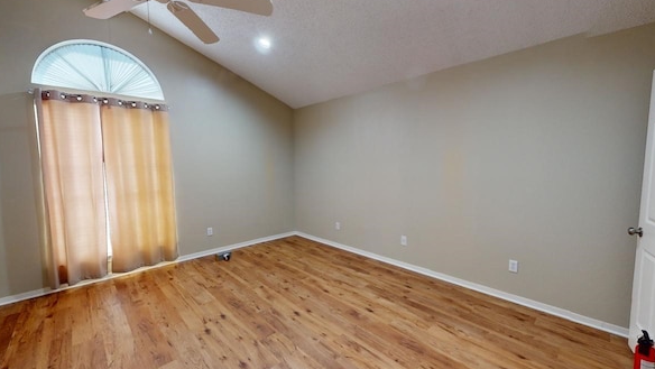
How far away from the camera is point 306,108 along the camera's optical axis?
15.3 ft

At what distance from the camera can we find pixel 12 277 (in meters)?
2.67

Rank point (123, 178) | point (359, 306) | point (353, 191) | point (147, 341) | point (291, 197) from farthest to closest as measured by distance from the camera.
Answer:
point (291, 197), point (353, 191), point (123, 178), point (359, 306), point (147, 341)

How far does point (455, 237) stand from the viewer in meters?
2.95

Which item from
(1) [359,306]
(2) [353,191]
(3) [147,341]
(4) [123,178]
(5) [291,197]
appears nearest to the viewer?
(3) [147,341]

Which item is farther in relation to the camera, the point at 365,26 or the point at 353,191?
the point at 353,191

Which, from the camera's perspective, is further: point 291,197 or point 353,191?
point 291,197

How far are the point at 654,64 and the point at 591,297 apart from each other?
1.78 meters

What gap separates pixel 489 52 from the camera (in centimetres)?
256

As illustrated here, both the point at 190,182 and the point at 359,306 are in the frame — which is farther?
the point at 190,182

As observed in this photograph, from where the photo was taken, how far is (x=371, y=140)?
147 inches

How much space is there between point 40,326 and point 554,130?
459 cm

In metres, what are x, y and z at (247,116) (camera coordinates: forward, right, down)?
(4.31, -1.26, -1.08)

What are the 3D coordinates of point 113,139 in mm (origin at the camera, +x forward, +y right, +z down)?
(3140, -2454, -515)

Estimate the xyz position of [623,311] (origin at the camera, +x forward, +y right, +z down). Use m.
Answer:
(2.05, 2.24, 0.96)

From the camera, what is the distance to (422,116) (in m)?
3.16

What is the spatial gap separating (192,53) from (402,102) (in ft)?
9.55

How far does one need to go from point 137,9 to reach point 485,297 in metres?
4.87

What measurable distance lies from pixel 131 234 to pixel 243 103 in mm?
2359

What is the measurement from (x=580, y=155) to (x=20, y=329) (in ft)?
15.6

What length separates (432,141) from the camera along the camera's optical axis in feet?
10.1

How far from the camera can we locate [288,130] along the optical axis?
4908 mm

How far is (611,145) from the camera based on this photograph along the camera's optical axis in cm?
206
